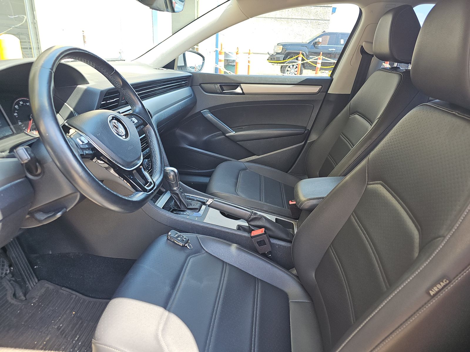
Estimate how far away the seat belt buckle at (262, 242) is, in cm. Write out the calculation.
Edge pixels: (256, 229), (269, 257)
Physical size ≈ 9.8 cm
Size in pixels = sqrt((269 - 256)^2 + (257 - 229)^2) = 31 px
Focal length ≈ 310 px
Distance from the camera = focal length * physical size / size in pixels = 310 * 9.8 / 31 = 98.0 cm
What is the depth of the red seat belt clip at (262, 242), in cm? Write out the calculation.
Edge pixels: (256, 229), (269, 257)
Physical size ≈ 9.8 cm
Size in pixels = sqrt((269 - 256)^2 + (257 - 229)^2) = 31 px
Distance from the camera = focal length * physical size / size in pixels = 310 * 9.8 / 31 = 98.0 cm
